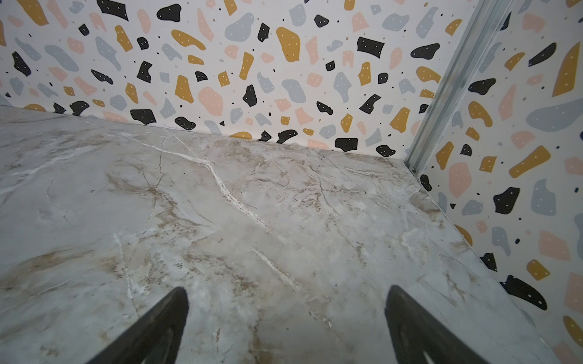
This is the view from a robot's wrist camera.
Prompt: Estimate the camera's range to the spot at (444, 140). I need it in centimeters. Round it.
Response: 44 cm

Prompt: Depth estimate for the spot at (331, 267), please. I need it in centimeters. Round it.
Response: 23 cm

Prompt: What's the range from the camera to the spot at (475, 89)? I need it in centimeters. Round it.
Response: 38 cm

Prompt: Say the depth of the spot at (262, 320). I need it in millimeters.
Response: 184 mm

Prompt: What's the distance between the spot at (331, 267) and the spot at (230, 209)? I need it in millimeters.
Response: 151 mm

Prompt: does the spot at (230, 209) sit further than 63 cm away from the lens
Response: nope

